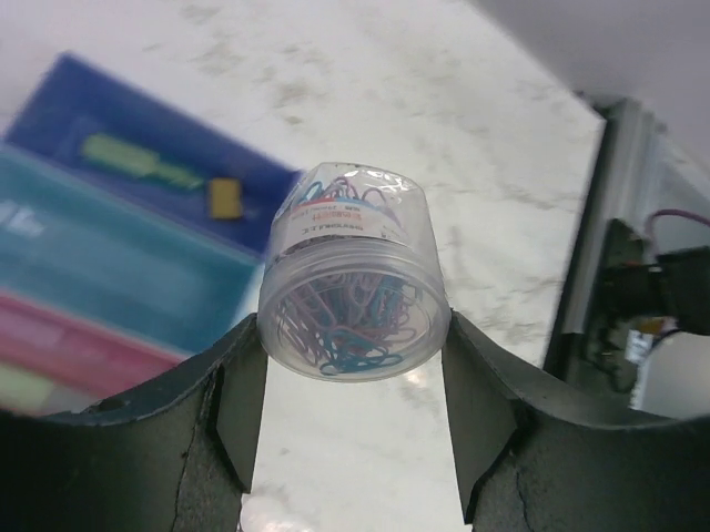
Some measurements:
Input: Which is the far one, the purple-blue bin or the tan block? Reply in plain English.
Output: Given the purple-blue bin and the tan block, the farther one from the lens is the tan block.
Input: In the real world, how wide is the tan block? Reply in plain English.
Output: The width across the tan block works out to 24 millimetres.
